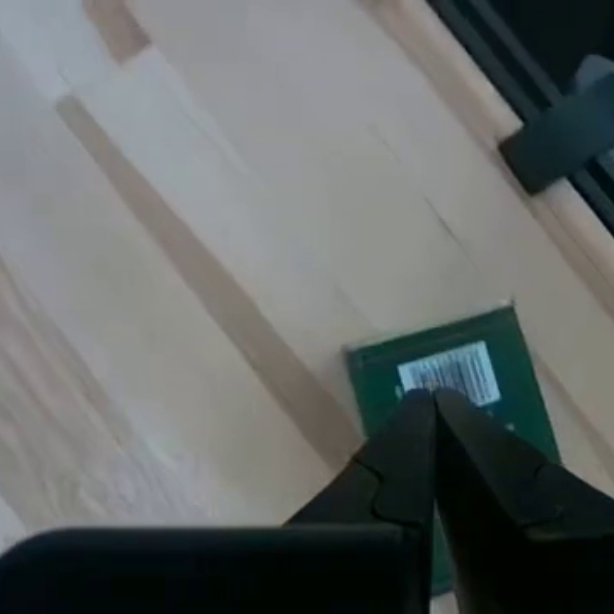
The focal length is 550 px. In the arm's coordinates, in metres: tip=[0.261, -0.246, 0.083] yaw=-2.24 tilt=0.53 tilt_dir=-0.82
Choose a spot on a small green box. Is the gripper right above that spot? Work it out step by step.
Small green box: at (464, 355)
Where the gripper would land: (394, 408)
Offset right in the image ≈ 0.019 m
Offset up in the image ≈ 0.016 m
Image right, in the arm's axes = (cos(yaw), sin(yaw)) = (cos(-2.24), sin(-2.24)) = (-0.620, -0.784)
Image up, in the arm's axes = (-sin(yaw), cos(yaw)) = (0.784, -0.620)
Move = offset right × image right + offset up × image up = 0.019 × (-0.620, -0.784) + 0.016 × (0.784, -0.620) = (0.001, -0.025) m
Goal = tip + move = (0.261, -0.246) + (0.001, -0.025) = (0.262, -0.271) m
Distance to move = √(0.001² + (-0.025)²) = 0.025 m
Lined up (within 0.02 m)? 0.025 ≥ 0.02, so no
